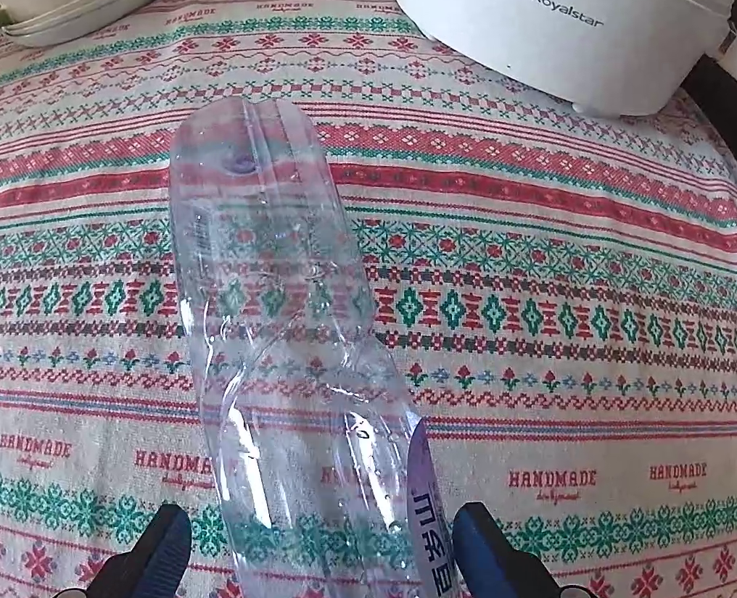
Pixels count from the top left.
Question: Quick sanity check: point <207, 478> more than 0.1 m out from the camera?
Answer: yes

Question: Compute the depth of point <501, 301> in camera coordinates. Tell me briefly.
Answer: Somewhere near 0.186 m.

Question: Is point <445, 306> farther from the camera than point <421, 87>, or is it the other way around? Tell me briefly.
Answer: Point <421, 87>.

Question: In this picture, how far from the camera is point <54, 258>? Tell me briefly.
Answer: Maybe 0.180 m.

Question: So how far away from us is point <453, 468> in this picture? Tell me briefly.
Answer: I'd estimate 0.154 m.

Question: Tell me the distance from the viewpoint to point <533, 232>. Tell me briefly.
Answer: Looks like 0.204 m.

